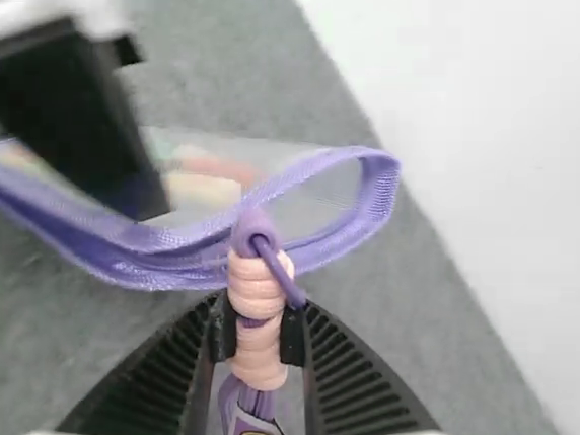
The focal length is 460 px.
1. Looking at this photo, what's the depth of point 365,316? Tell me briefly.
429 mm from the camera.
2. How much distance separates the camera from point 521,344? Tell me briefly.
That's 557 mm.
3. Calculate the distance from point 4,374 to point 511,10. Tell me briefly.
Roughly 479 mm in a straight line.
